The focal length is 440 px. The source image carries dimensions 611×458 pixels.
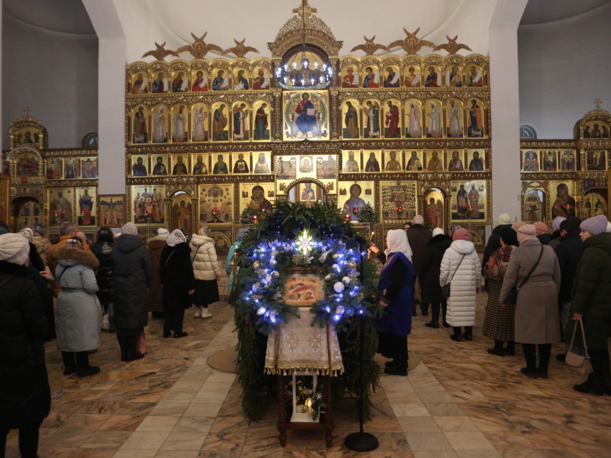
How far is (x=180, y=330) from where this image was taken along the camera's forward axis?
22.9 ft

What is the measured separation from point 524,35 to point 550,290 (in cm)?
2096

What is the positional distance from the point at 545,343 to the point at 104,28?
17552 mm

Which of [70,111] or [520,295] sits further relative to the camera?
[70,111]

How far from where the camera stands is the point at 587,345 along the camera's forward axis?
452 cm

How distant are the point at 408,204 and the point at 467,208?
2189 millimetres

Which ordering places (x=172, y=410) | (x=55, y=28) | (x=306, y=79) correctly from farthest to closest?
(x=55, y=28) > (x=306, y=79) > (x=172, y=410)

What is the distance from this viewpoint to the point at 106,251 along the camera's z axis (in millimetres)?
6388

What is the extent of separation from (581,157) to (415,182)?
6.35 metres

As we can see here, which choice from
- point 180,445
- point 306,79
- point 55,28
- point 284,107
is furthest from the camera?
point 55,28

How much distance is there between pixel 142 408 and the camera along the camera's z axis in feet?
14.3

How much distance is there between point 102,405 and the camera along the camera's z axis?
441 cm

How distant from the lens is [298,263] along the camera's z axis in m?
3.73

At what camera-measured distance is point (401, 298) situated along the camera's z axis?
16.4ft

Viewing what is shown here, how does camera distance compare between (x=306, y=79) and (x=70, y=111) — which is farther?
(x=70, y=111)

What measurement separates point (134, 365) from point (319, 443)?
121 inches

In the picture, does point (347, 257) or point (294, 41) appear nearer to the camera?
point (347, 257)

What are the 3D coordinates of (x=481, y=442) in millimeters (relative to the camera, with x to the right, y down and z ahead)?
(1438, 1740, 3645)

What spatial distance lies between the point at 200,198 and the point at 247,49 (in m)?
5.75

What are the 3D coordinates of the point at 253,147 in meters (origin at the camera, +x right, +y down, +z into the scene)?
(-1.94, -3.01, 16.28)

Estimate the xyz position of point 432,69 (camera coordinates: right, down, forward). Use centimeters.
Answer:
(468, -587, 1637)

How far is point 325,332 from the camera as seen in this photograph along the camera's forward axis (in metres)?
3.62

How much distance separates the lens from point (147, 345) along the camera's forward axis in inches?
258
